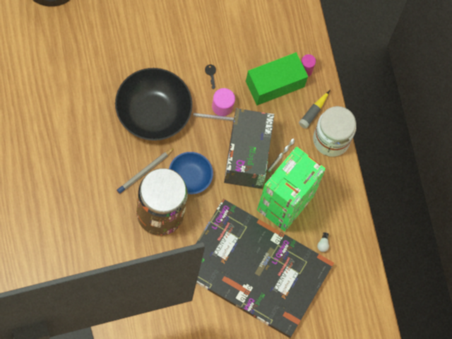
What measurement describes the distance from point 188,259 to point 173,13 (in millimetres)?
738

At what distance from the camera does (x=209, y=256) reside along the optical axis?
10.084 feet

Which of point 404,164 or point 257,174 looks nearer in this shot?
point 257,174

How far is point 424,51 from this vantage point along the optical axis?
12.649 ft

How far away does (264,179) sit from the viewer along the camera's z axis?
10.312 ft

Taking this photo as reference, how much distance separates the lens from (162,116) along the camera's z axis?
3.162 metres

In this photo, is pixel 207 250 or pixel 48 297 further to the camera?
pixel 207 250

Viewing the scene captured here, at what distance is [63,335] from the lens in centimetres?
301.6

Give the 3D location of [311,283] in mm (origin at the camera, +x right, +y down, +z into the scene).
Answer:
(153, 204, 3072)

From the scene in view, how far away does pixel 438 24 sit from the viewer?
370.0 centimetres

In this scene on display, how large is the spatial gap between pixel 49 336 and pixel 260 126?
0.550 meters

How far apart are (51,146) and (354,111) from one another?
3.873 ft

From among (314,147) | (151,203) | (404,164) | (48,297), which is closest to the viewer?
(48,297)

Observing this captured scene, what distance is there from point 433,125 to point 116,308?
1.295m

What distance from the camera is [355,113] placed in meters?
4.126

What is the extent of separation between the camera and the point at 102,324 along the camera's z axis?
3.037 metres

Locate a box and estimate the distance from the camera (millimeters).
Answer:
(290,188), 2975 millimeters

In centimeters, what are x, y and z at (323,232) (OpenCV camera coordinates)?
(17.6, 11.4, 310.8)
